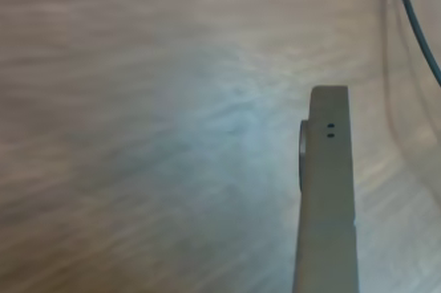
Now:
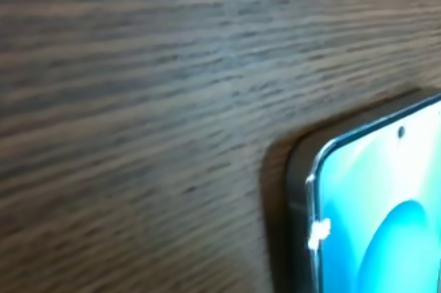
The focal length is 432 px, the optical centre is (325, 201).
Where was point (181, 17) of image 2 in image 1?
out of view
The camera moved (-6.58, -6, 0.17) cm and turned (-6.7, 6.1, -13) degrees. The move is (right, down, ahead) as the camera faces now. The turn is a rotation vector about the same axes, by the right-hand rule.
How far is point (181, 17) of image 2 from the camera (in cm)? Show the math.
In image 1: out of view, so can't triangulate
Depth by eye ≈ 6.3 cm
